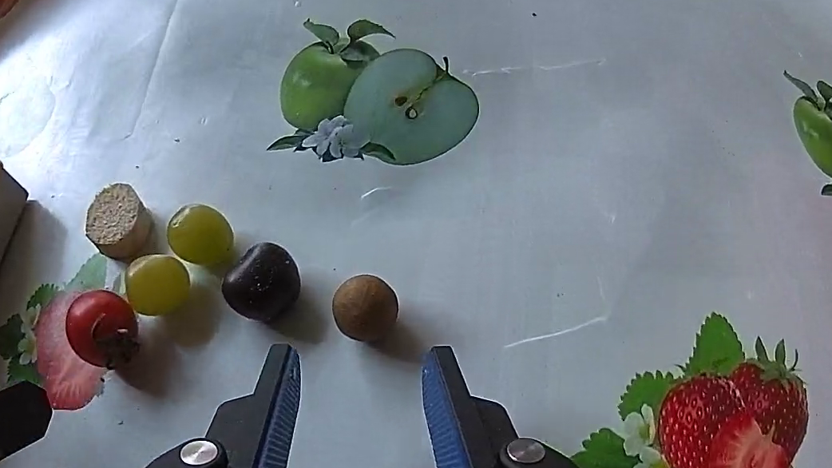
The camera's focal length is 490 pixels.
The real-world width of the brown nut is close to 2 centimetres.
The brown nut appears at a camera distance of 15 centimetres.
